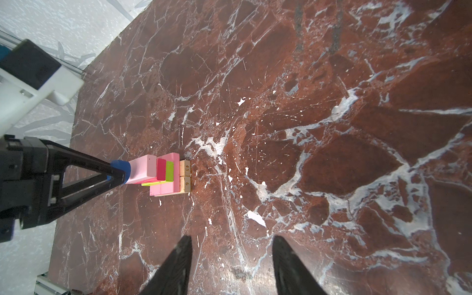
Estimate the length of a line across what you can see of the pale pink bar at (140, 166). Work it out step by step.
True span ≈ 3.3 cm
Edge pixels: (138, 157), (144, 180)
Apparent span = √((144 − 138)² + (180 − 157)²) = 24 px
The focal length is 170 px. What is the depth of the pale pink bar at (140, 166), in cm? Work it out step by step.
Distance from the camera = focal length × true span ÷ apparent span = 170 × 3.3 ÷ 24 = 23.4 cm
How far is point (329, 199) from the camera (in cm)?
17.8
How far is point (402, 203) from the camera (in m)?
0.149
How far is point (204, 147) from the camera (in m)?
0.279
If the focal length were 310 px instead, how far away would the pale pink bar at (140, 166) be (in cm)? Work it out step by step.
Distance from the camera = focal length × true span ÷ apparent span = 310 × 3.3 ÷ 24 = 42.6 cm
